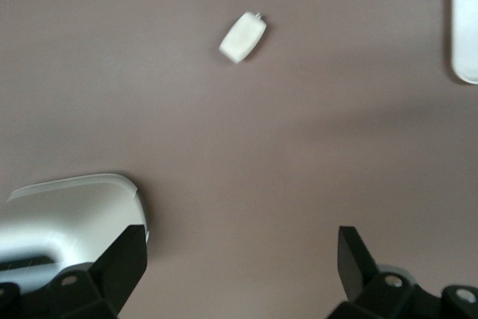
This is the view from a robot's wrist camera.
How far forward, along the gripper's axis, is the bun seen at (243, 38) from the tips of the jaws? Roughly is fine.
28 centimetres

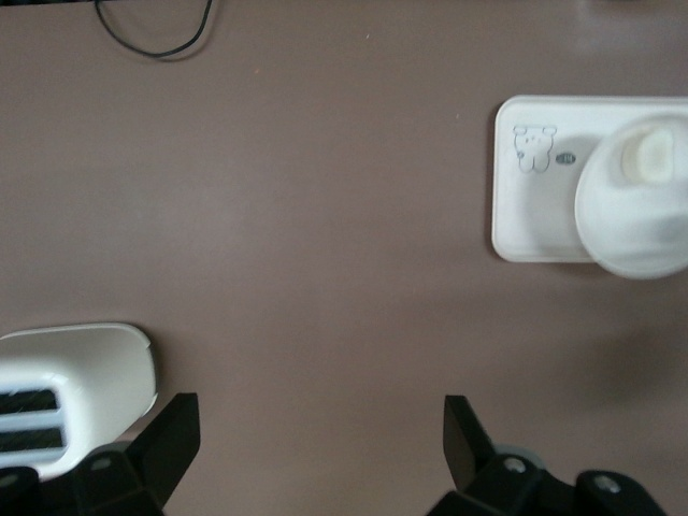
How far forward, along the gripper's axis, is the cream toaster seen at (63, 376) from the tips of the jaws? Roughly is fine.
25 centimetres

